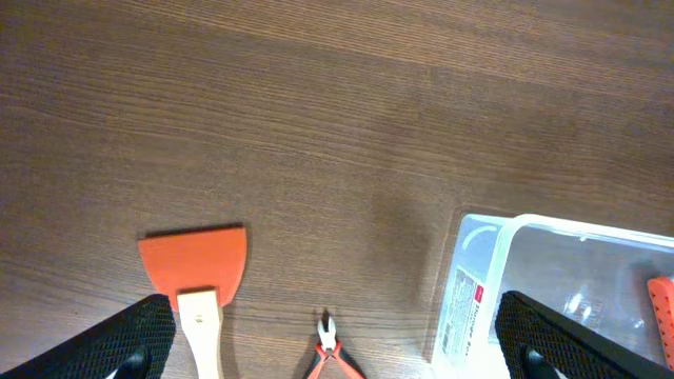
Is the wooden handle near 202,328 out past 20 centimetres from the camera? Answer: Yep
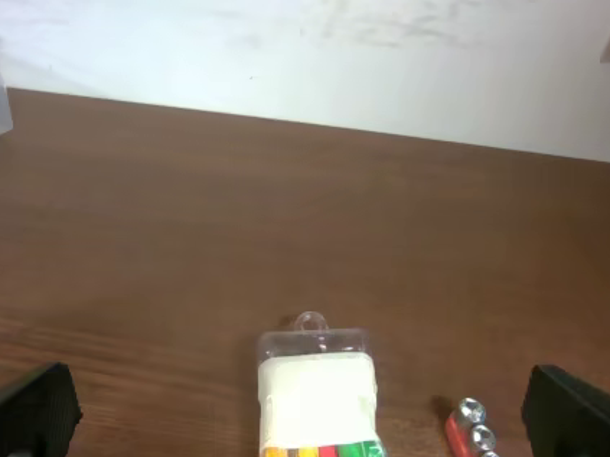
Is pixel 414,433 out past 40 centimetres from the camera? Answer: Nope
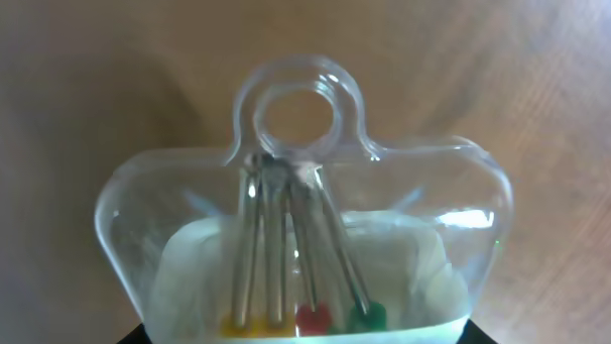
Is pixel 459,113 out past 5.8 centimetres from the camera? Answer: Yep
